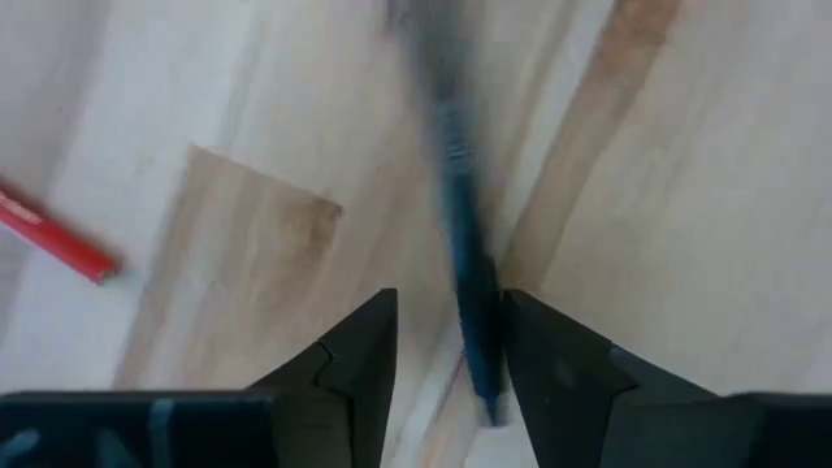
Q1. To line the red pencil located at 59,239 up vertically with the dark blue pen located at 464,281 in the picture, must the red pencil located at 59,239 slide to the right?
A1. Yes.

Q2. To drag a cursor across this photo from the dark blue pen located at 464,281 to the red pencil located at 59,239, which way would you move the mouse, right or left?
A2. Left.

